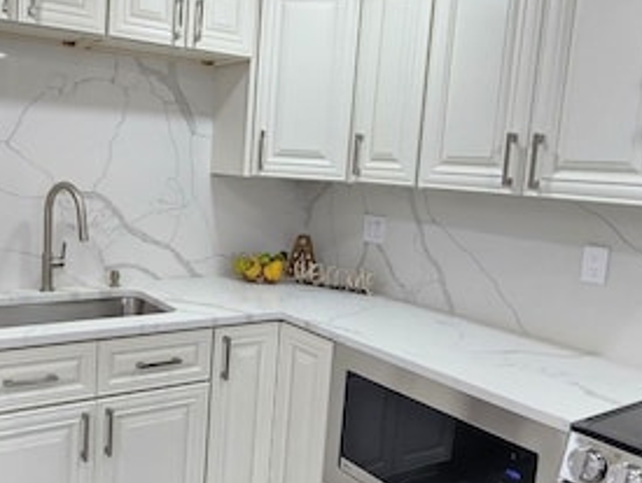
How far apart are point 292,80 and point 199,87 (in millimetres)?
460

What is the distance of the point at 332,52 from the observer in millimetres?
2531

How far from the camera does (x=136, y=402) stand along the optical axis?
204 centimetres

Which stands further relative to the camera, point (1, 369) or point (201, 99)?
point (201, 99)

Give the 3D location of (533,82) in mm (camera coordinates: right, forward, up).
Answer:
(592, 2013, 466)

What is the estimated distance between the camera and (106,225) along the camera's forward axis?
8.35 feet

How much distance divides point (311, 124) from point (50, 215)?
1.08m

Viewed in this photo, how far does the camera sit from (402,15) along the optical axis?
2373mm

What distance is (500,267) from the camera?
2.44m

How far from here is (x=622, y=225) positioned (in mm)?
2138

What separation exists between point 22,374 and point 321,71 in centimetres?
157

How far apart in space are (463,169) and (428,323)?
57 cm

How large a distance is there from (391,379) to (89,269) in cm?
129

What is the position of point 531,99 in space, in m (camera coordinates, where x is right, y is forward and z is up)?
(0.59, 2.02, 0.42)

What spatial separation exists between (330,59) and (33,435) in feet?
5.66

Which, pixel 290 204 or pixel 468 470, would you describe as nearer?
pixel 468 470

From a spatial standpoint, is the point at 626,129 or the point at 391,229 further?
the point at 391,229

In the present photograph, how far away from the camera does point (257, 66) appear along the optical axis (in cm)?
255

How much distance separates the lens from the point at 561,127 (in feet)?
6.43

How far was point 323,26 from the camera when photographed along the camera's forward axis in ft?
8.30

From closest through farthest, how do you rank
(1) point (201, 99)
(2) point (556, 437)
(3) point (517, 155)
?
(2) point (556, 437), (3) point (517, 155), (1) point (201, 99)

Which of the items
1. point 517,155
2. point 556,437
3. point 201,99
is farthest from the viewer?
point 201,99

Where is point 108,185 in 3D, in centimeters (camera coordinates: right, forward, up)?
(-89, 254, 23)
